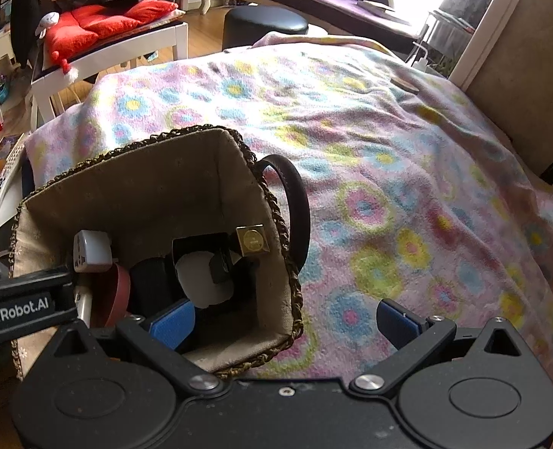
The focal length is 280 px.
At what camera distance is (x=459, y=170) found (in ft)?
1.38

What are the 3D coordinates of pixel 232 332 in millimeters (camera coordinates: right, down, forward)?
(-38, 92, 228)

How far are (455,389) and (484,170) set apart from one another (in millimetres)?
570

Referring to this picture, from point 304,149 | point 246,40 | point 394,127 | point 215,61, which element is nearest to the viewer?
point 304,149

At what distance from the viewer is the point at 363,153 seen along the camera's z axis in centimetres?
39.9

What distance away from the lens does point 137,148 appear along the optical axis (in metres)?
0.21

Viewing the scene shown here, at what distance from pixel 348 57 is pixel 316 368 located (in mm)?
718

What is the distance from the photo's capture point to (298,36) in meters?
0.65

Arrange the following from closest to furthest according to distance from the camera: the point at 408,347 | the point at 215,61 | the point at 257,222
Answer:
the point at 408,347
the point at 257,222
the point at 215,61

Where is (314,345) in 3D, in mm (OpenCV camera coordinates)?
(35, 114, 248)

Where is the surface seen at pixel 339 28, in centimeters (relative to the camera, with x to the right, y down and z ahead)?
(28.3, -92.7, 108.0)

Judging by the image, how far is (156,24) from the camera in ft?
1.78

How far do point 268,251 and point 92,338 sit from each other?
0.13 meters

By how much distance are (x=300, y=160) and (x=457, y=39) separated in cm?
101.2

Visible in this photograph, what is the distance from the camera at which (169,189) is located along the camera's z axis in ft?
0.81

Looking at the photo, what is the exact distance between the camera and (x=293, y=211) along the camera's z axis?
170 mm

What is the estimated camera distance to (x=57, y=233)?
0.727 ft

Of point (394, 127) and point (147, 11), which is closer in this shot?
point (394, 127)

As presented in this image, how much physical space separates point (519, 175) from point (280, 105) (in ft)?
1.68

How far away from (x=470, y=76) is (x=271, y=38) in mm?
577

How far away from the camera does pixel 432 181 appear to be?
1.207 ft

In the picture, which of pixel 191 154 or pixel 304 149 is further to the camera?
pixel 304 149

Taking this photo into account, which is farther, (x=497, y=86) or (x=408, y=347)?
(x=497, y=86)
